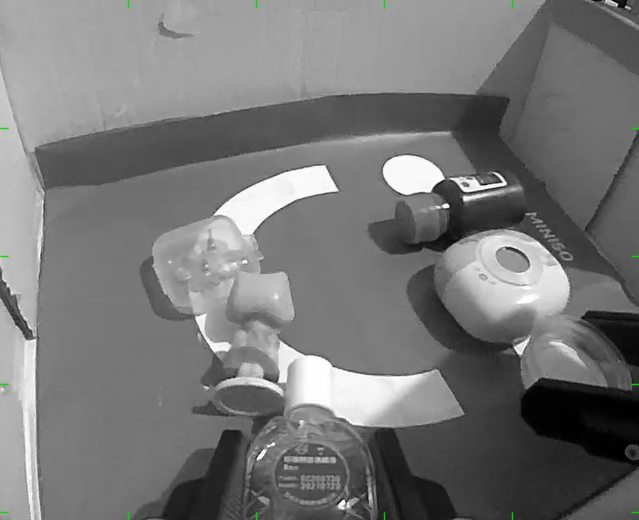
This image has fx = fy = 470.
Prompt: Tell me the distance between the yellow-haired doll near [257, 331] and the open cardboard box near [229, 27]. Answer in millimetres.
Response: 133 mm

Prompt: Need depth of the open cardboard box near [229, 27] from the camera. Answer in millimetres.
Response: 182 mm

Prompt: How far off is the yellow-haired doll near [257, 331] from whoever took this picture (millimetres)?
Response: 138 mm

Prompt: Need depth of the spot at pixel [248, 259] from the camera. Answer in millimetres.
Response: 160 mm

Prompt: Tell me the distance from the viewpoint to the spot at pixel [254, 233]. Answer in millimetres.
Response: 190 mm

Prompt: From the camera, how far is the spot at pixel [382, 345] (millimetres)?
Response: 158 mm

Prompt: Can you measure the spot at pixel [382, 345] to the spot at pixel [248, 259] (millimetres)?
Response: 55 mm

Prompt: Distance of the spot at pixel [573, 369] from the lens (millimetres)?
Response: 134 mm

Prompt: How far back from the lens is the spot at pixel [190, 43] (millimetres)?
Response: 180 mm

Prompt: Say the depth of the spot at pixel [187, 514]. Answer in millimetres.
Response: 79 mm

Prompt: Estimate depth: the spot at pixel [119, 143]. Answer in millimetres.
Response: 194 mm

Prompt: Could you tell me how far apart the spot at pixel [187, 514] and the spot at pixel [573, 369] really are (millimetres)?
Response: 124 mm

